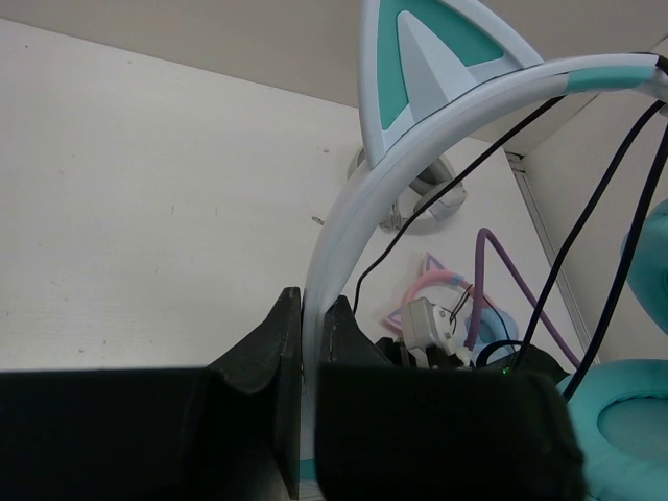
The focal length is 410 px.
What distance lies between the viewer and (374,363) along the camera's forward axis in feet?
0.267

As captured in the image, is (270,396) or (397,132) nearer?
(270,396)

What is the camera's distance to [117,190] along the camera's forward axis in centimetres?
58.2

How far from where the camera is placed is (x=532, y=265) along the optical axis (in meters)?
0.885

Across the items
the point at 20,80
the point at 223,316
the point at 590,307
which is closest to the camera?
the point at 223,316

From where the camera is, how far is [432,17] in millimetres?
104

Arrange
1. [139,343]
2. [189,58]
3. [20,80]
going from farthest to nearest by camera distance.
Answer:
[189,58] → [20,80] → [139,343]

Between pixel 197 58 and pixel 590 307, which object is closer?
pixel 197 58

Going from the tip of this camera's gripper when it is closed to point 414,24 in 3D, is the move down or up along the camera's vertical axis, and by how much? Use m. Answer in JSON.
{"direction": "up", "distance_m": 0.075}

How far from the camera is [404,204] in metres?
0.800

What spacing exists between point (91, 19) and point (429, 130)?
76.6 cm

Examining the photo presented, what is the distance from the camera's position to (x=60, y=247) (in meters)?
0.516

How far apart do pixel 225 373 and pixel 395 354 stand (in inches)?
11.84

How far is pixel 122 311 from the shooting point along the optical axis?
0.512m

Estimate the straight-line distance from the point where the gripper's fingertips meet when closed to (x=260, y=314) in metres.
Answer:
0.450

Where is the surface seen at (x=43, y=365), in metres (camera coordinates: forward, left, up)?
(0.452, 0.324, -0.124)

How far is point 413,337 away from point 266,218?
0.395 m

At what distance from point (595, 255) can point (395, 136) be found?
96.3 cm

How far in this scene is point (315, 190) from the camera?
73.3cm

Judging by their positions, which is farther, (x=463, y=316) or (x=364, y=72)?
(x=463, y=316)

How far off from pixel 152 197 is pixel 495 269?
64.7 cm

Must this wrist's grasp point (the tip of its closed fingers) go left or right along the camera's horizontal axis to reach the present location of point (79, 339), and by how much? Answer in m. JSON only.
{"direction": "left", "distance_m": 0.293}

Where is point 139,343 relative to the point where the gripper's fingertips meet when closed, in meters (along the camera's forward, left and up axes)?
(0.354, 0.234, -0.094)

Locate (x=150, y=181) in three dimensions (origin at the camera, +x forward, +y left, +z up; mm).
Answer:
(611, 274, 110)

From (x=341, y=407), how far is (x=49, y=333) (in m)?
0.552

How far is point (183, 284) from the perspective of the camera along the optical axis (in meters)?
0.559

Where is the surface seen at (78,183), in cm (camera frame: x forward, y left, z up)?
(56.4, 35.5, 9.9)
